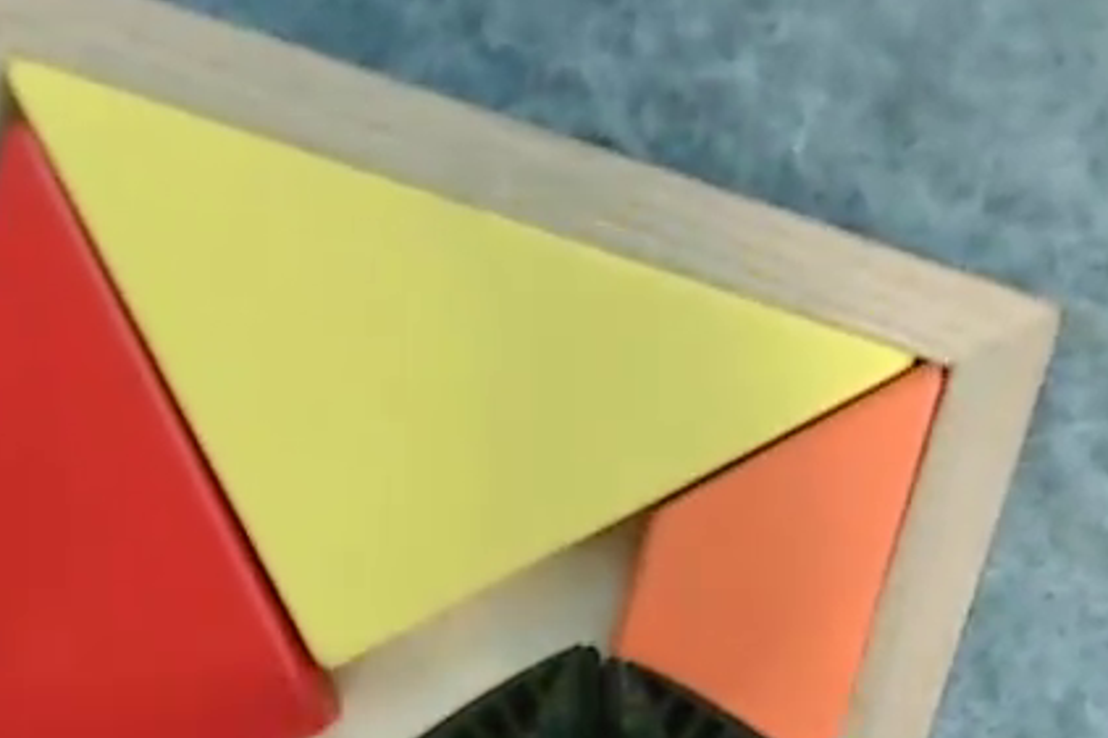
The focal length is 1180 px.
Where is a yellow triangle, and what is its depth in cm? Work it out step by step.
Position in the image: (426, 371)
Edge pixels: (314, 656), (464, 204)
Size in pixels = √((464 - 314)² + (656 - 204)²) = 476 px
True size ≈ 4.5 cm
Distance = focal length × true size / size in pixels = 1180 × 4.5 / 476 = 11.2 cm
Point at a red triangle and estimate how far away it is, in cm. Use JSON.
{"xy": [32, 544], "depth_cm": 11.2}
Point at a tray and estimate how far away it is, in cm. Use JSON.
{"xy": [988, 395], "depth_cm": 11.4}
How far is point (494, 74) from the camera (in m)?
0.12
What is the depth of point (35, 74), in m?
0.11
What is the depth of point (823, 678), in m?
0.12
